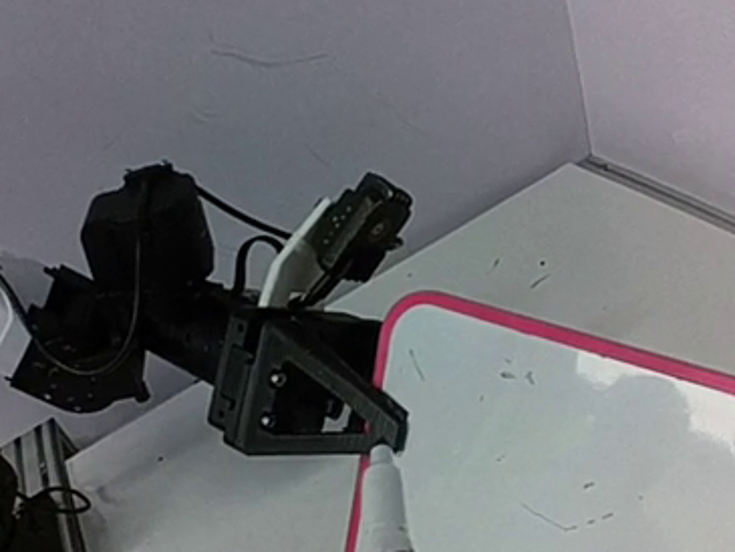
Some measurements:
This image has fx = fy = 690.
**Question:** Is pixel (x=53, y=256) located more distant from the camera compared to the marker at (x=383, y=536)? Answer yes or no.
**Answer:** Yes.

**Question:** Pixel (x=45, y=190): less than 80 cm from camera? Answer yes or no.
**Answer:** Yes.

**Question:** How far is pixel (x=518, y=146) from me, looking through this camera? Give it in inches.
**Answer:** 33 in.

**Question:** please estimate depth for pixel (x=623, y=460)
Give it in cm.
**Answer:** 23 cm.

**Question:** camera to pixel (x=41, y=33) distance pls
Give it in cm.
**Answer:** 55 cm.

